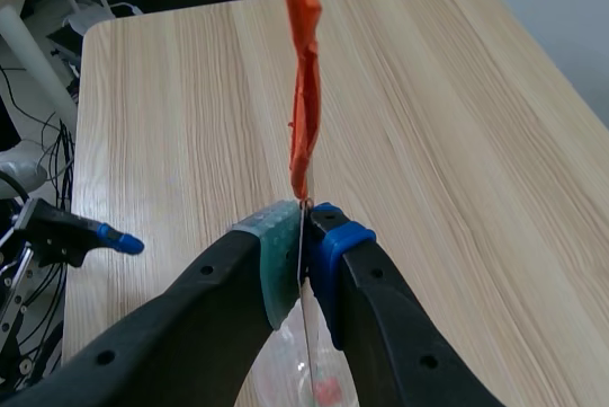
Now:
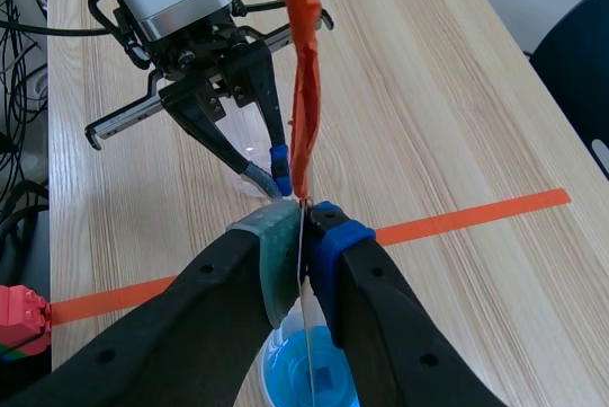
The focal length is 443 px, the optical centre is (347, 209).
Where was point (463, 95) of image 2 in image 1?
[578, 249]
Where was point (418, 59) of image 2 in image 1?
[512, 199]
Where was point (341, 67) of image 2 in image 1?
[417, 219]
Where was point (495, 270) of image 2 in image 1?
out of view
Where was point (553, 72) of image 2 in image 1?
out of view
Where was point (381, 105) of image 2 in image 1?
[472, 273]
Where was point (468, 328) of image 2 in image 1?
out of view
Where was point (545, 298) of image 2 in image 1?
out of view
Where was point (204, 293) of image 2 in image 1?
on the gripper
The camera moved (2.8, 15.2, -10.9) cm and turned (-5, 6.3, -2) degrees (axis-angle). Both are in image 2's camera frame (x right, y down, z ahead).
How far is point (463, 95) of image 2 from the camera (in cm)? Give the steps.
Match in image 1: (578, 249)
Lens distortion: small
Without the rotation = (578, 249) rotated by (5, -6.3, 2) degrees = (518, 216)
Shift in y = 216 - 95 = 121 px
Pixels from centre = 216 - 209 = 7 px
Depth = (focal length · move down - pixels from centre · move ahead) / shift = (443 · 15.2 - 7 · (-10.9)) / 121 = (6733.6 - (-76.3)) / 121 = 6809.9 / 121 = 56.3 cm
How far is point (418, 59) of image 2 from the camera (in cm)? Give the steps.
Match in image 1: (512, 199)
Lens distortion: small
Without the rotation = (512, 199) rotated by (5, -6.3, 2) degrees = (460, 166)
Shift in y = 166 - 59 = 107 px
Pixels from centre = 166 - 209 = -43 px
Depth = (focal length · move down - pixels from centre · move ahead) / shift = (443 · 15.2 - (-43) · (-10.9)) / 107 = (6733.6 - 468.7) / 107 = 6264.9 / 107 = 58.6 cm
